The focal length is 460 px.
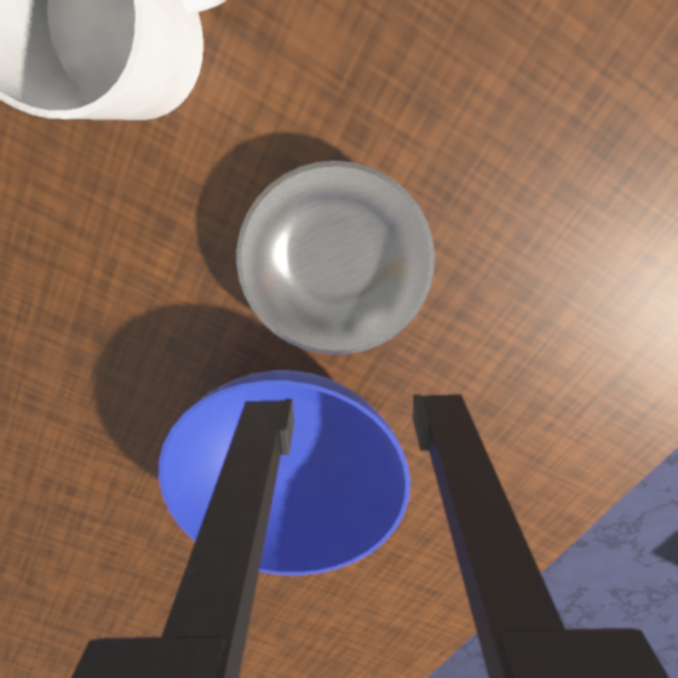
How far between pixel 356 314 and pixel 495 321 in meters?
0.10

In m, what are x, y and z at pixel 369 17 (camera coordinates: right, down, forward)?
(0.017, -0.182, 0.260)

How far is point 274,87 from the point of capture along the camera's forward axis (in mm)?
276

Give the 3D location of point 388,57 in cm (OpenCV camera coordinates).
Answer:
(2.9, -16.4, 26.8)

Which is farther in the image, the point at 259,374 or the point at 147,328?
the point at 147,328

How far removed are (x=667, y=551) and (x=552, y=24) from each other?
5.113 ft

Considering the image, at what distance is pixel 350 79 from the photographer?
0.896ft

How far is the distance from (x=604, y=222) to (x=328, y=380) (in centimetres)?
21.2

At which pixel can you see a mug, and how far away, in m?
(95, 55), 0.267 m

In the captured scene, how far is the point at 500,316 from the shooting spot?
1.100ft

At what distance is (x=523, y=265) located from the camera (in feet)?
1.05

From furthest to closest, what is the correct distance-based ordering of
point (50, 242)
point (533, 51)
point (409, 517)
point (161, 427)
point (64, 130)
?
point (409, 517), point (161, 427), point (50, 242), point (64, 130), point (533, 51)

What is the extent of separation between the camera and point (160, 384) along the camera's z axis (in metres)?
0.37

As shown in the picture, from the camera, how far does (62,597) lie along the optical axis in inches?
18.81

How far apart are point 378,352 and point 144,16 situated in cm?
24.2

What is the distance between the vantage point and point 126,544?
44.3 centimetres

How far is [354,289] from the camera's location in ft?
1.06

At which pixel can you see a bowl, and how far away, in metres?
(335,257), 0.315 metres

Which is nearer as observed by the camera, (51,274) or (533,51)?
(533,51)
